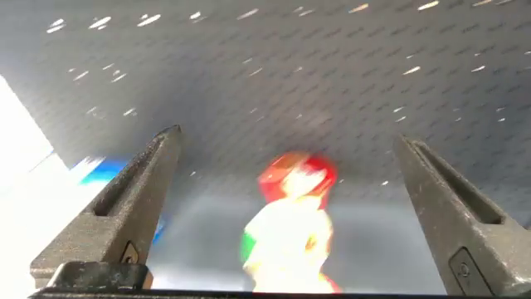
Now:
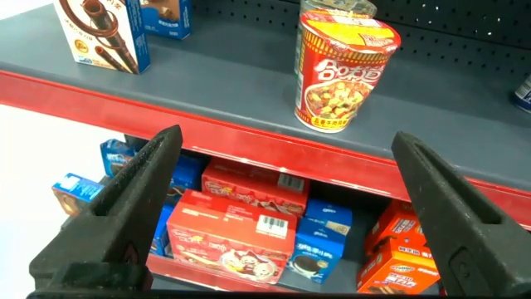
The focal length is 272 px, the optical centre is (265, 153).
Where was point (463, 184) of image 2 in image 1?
on the gripper
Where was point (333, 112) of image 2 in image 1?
out of view
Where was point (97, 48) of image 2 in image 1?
out of view
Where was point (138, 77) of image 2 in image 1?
out of view
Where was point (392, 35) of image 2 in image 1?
out of view
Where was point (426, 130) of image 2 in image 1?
out of view
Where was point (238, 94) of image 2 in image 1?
out of view
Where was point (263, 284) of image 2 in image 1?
out of view
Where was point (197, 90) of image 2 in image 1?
out of view
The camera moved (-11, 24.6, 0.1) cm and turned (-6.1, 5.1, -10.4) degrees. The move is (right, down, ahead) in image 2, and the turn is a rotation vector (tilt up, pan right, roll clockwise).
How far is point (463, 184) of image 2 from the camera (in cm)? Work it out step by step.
Match in image 1: it moves with the camera, so can't triangulate
Depth ≈ 8.8 cm
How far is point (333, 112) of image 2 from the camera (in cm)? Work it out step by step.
Match in image 1: out of view, so can't triangulate
Depth ≈ 28.5 cm
